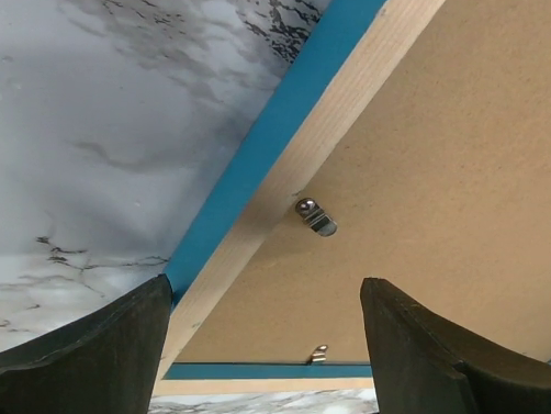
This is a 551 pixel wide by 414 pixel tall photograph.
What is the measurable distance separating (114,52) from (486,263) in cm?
21.6

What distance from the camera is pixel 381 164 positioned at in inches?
6.09

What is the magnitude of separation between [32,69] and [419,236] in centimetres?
16.1

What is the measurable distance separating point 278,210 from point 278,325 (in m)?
0.092

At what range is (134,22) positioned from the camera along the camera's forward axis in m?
0.105

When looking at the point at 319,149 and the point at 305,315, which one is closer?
the point at 319,149

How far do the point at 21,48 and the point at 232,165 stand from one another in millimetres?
63

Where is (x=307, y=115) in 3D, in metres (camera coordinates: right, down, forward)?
(0.009, -0.024, 0.118)

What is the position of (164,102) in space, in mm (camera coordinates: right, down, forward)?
(-30, -28, 121)

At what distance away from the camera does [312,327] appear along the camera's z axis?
22.3 cm

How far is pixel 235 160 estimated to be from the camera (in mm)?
139

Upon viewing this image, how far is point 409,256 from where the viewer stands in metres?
0.205

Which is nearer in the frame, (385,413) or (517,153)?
(385,413)

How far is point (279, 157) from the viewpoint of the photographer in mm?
124

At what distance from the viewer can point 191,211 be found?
0.492ft

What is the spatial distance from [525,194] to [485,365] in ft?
0.512

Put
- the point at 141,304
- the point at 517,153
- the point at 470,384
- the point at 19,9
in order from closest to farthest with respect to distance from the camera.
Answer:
the point at 470,384, the point at 19,9, the point at 141,304, the point at 517,153

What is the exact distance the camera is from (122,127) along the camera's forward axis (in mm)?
122

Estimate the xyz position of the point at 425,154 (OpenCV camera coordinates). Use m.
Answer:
(0.055, -0.019, 0.158)

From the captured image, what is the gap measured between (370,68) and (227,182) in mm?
56

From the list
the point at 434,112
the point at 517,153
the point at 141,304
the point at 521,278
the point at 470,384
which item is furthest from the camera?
the point at 521,278

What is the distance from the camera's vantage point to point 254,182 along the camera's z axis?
13.0 centimetres

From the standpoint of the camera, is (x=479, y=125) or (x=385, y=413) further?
(x=479, y=125)
